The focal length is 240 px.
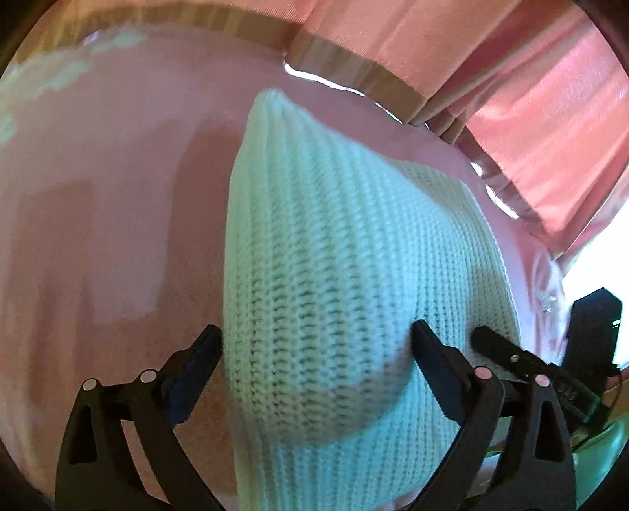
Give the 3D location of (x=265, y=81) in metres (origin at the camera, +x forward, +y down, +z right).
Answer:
(0.261, -0.241, -0.064)

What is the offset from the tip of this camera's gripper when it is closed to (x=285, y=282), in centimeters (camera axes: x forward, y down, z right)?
(-3.6, -2.5, -1.0)

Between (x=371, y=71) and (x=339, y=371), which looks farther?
(x=371, y=71)

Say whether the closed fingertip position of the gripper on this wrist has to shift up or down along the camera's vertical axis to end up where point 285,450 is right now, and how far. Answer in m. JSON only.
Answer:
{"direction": "down", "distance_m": 0.042}

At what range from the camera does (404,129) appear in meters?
0.383

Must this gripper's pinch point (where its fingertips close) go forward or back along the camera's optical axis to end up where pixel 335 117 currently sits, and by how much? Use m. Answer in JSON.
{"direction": "forward", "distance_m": 0.158}

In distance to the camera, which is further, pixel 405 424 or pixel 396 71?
pixel 396 71

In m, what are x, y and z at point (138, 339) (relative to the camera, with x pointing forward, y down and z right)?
(0.101, 0.043, -0.094)

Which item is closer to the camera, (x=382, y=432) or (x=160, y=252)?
(x=382, y=432)

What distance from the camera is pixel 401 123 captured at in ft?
1.289

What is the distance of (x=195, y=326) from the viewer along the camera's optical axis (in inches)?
4.77

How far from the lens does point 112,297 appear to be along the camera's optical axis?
0.101 meters

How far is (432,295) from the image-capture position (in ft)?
0.423

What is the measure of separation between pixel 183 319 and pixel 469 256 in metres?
0.199

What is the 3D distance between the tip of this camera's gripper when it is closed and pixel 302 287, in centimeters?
4.4

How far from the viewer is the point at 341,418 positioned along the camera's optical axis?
0.265 feet

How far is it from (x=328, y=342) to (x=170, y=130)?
206mm

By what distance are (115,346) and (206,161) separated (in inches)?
5.72

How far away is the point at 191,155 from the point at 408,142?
1.159ft

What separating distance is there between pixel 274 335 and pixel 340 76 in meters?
0.414

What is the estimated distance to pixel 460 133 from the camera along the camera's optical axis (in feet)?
1.426

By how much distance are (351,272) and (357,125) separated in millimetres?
291

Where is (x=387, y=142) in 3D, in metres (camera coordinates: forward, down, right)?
(0.325, -0.175, 0.112)

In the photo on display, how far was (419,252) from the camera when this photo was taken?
5.17 inches

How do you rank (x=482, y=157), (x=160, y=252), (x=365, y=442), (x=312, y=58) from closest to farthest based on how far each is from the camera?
(x=365, y=442) → (x=160, y=252) → (x=312, y=58) → (x=482, y=157)

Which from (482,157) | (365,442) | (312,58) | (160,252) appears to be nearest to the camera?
(365,442)

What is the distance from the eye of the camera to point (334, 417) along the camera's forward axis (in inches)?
3.16
